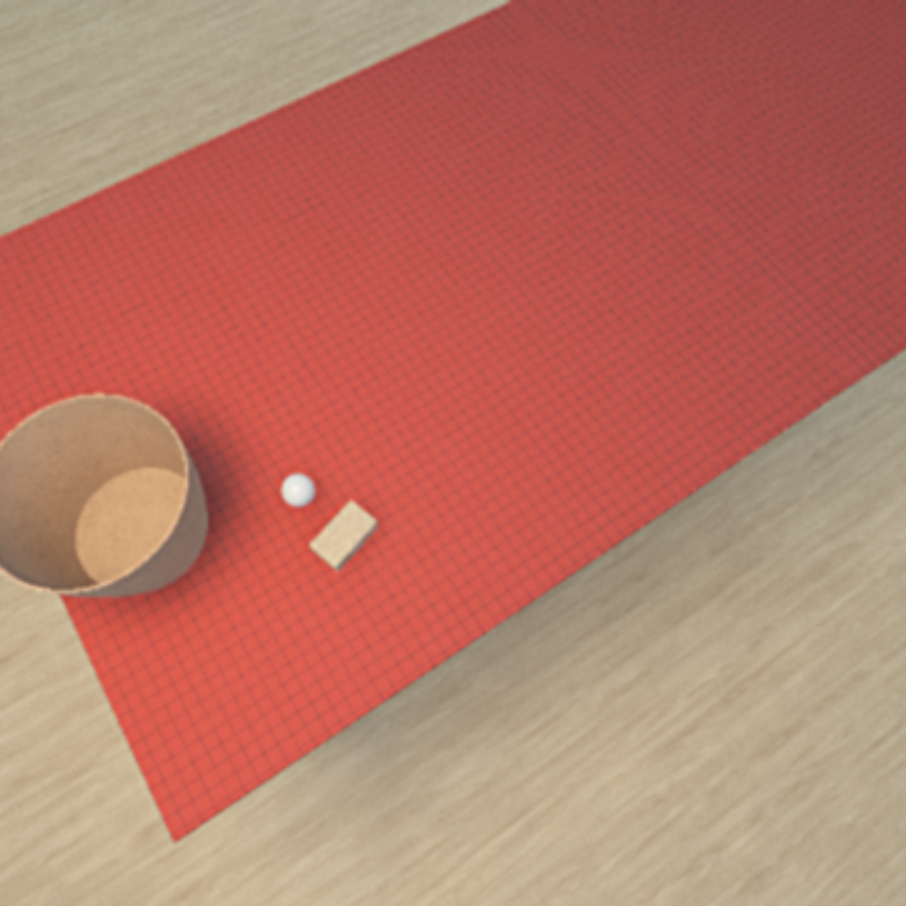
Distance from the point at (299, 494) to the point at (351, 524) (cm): 8 cm
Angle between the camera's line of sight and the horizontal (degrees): 67 deg
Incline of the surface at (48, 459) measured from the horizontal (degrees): 81 deg
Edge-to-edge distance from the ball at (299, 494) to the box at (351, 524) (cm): 4 cm
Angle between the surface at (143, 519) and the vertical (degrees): 90 deg
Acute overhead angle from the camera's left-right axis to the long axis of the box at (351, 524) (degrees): 51 deg
